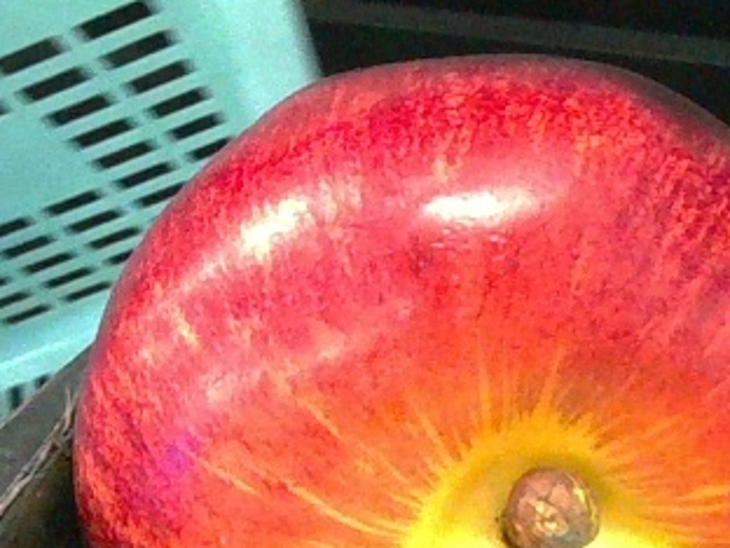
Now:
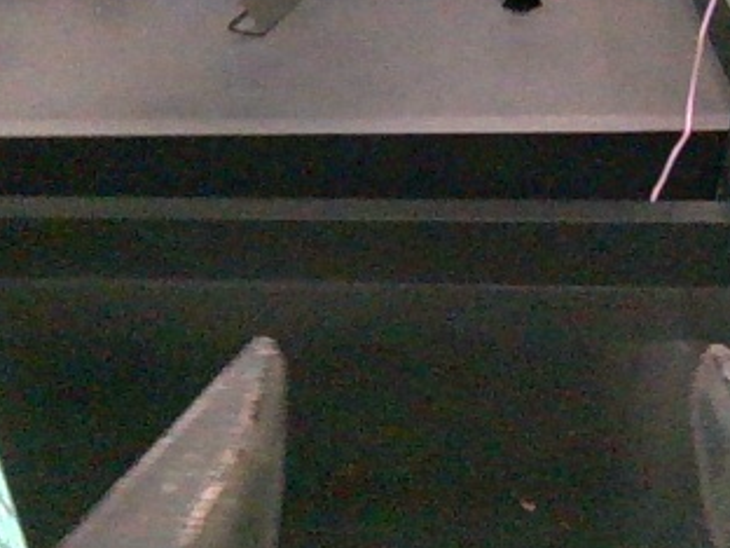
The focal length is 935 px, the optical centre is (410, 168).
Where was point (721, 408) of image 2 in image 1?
on the gripper
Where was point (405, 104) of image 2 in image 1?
out of view
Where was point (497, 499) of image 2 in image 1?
out of view
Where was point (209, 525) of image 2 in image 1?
on the gripper
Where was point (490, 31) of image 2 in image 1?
out of view
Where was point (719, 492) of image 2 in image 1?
on the gripper
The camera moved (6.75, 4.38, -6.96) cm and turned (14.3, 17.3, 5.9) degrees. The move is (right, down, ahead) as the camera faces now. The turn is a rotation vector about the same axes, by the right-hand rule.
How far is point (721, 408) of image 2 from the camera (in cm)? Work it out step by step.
In image 1: it moves with the camera, so can't triangulate
Depth by eye ≈ 9.2 cm
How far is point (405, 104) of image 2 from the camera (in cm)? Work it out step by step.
In image 1: out of view, so can't triangulate
Depth by eye ≈ 97.1 cm
